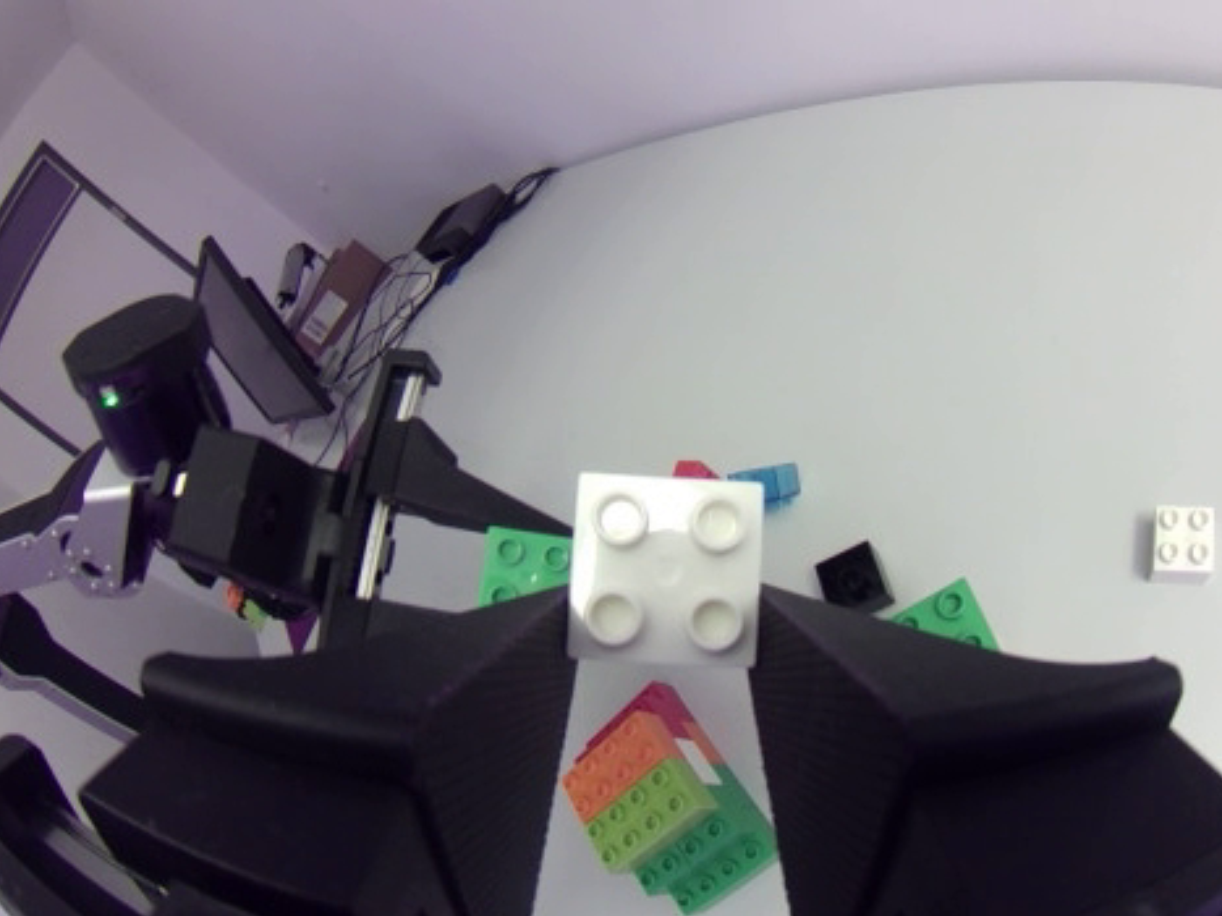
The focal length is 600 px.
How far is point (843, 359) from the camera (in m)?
0.383
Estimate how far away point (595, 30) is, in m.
0.627
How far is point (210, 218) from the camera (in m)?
1.930
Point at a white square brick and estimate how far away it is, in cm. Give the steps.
Pixel: (668, 535)
Opposite edges: (571, 565), (759, 576)
Span in pixels = sqrt((759 - 571)^2 + (576 - 565)^2) = 188 px
Actual span ≈ 3.1 cm
Distance = focal length * actual span / span in pixels = 600 * 3.1 / 188 = 9.9 cm
